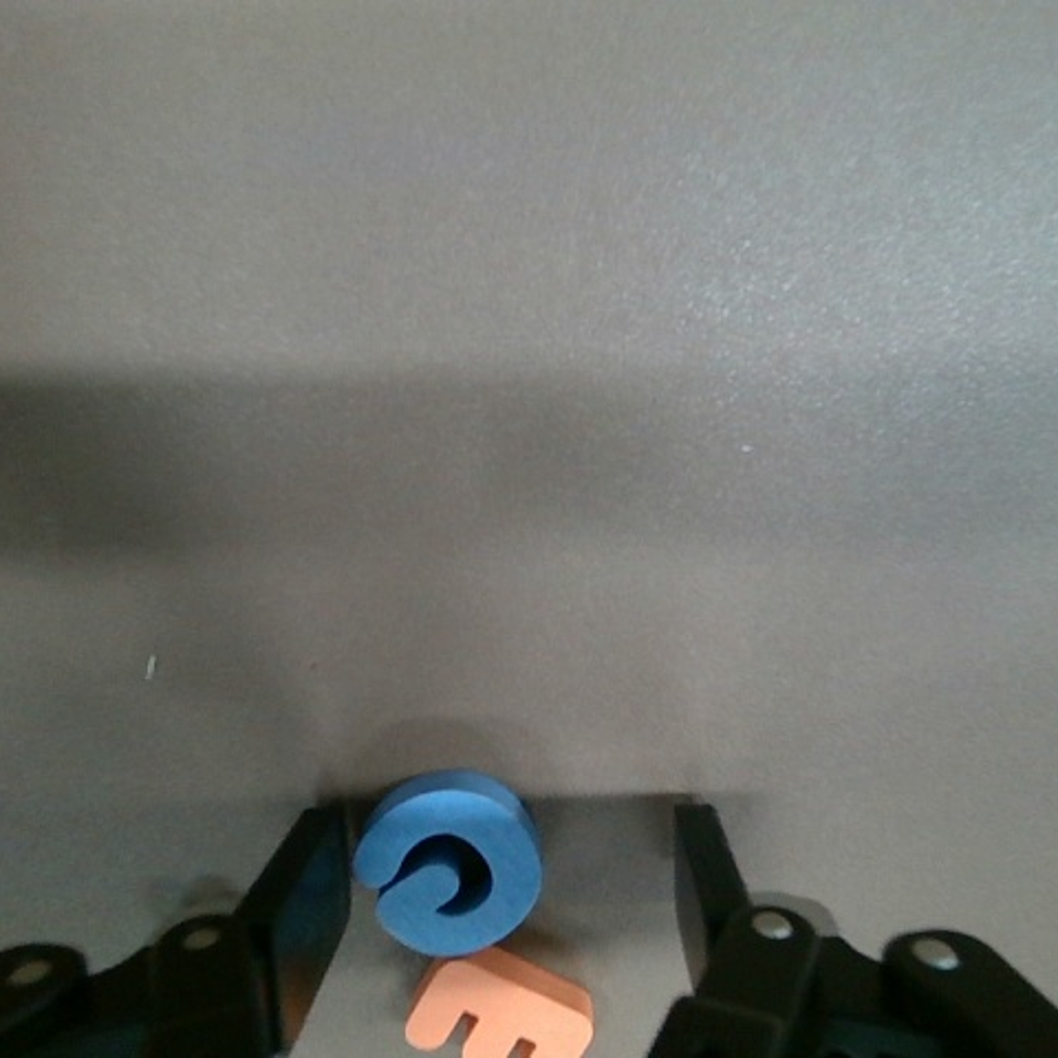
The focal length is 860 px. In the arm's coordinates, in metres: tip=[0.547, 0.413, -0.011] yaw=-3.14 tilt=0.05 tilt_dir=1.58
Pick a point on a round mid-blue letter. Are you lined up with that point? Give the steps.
Round mid-blue letter: pixel (448, 858)
Going straight down, the gripper lands at: (509, 843)
Error right in the image ~ -0.010 m
Error up in the image ~ 0.005 m
Image right, in the arm's axes = (cos(yaw), sin(yaw)) = (cos(-3.14), sin(-3.14)) = (-1.000, -0.002)
Image up, in the arm's axes = (-sin(yaw), cos(yaw)) = (0.002, -1.000)
Move = error right * image right + error up * image up = -0.010 * (-1.000, -0.002) + 0.005 * (0.002, -1.000) = (0.010, -0.005) m
Goal = tip + move = (0.547, 0.413) + (0.010, -0.005) = (0.557, 0.408) m
Length of the move = sqrt(0.010**2 + (-0.005)**2) = 0.011 m
Lined up (within 0.02 m)? 0.011 < 0.02, so yes
